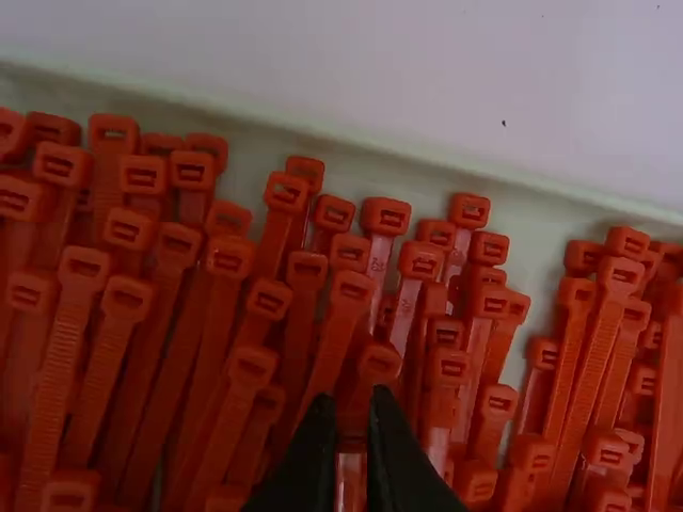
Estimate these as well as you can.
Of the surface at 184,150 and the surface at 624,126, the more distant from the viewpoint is the surface at 624,126.
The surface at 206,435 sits 0.095m from the camera.
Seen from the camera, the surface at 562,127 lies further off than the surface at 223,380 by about 0.024m.
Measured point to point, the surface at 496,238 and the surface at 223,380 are 0.076m apart.
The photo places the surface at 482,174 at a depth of 0.105m.
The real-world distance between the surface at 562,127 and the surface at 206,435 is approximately 0.125m.
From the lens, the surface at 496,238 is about 0.109m away.
